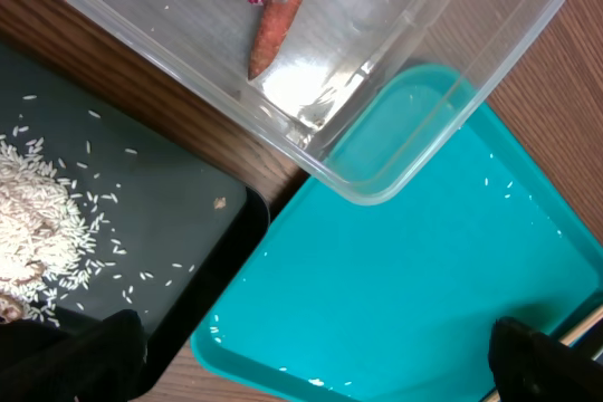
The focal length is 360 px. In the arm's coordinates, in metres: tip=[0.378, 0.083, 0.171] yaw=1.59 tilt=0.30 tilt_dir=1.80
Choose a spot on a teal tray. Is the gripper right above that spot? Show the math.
Teal tray: pixel (370, 292)
Going straight down, the gripper lands at: (243, 156)
Offset right in the picture ≈ 0.103 m
Offset up in the picture ≈ -0.134 m
Picture right, in the arm's axes = (cos(yaw), sin(yaw)) = (cos(1.59), sin(1.59)) = (-0.019, 1.000)
Picture up, in the arm's axes = (-sin(yaw), cos(yaw)) = (-1.000, -0.019)
Move = offset right · picture right + offset up · picture up = 0.103 · (-0.019, 1.000) + (-0.134) · (-1.000, -0.019) = (0.132, 0.106) m
Target = tip + move = (0.378, 0.083) + (0.132, 0.106) = (0.510, 0.189) m
Distance to move = √(0.132² + 0.106²) = 0.169 m
Lined up (within 0.02 m)? 0.169 ≥ 0.02, so no
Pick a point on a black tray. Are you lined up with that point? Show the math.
Black tray: pixel (174, 229)
Going straight down, the gripper lands at: (243, 156)
Offset right in the picture ≈ -0.052 m
Offset up in the picture ≈ -0.048 m
Picture right, in the arm's axes = (cos(yaw), sin(yaw)) = (cos(1.59), sin(1.59)) = (-0.019, 1.000)
Picture up, in the arm's axes = (-sin(yaw), cos(yaw)) = (-1.000, -0.019)
Move = offset right · picture right + offset up · picture up = -0.052 · (-0.019, 1.000) + (-0.048) · (-1.000, -0.019) = (0.049, -0.051) m
Target = tip + move = (0.378, 0.083) + (0.049, -0.051) = (0.427, 0.032) m
Distance to move = √(0.049² + (-0.051)²) = 0.071 m
Lined up (within 0.02 m)? 0.071 ≥ 0.02, so no
